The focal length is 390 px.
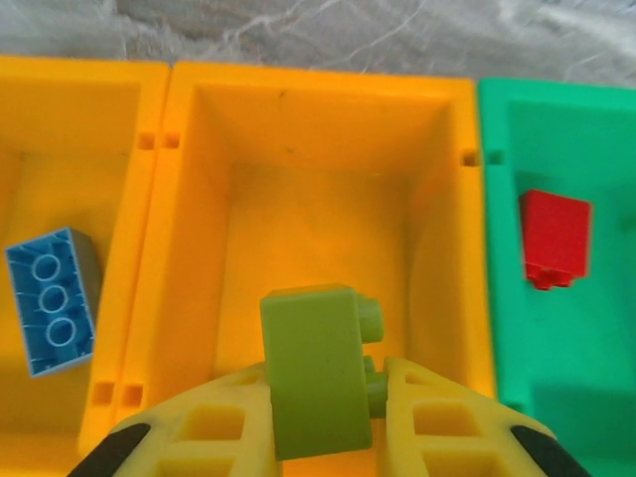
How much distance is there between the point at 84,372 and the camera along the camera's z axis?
0.640 feet

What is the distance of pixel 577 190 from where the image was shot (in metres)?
0.21

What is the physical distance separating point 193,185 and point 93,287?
0.280 feet

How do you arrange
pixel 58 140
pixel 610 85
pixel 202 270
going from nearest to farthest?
pixel 202 270
pixel 58 140
pixel 610 85

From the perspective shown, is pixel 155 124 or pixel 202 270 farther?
pixel 202 270

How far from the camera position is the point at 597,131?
0.17m

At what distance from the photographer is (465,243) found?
138 millimetres

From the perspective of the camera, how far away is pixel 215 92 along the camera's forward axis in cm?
15.3

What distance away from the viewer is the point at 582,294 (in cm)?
20.9

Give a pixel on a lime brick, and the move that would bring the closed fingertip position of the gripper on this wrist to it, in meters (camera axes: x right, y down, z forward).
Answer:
(316, 368), offset (-0.003, -0.010, -0.019)

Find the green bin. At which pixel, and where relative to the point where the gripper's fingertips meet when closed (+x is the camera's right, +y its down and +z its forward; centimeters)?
[556,378], offset (12.0, 3.7, 10.7)

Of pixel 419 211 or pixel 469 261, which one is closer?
pixel 469 261

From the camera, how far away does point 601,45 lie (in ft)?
0.83

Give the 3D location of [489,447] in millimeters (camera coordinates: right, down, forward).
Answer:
(24, 30, 56)

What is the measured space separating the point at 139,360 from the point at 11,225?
0.15m

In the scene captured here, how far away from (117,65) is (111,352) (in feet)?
0.36

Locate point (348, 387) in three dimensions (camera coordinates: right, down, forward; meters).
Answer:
(0.005, 0.028, 0.074)

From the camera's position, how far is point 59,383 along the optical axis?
0.19 meters
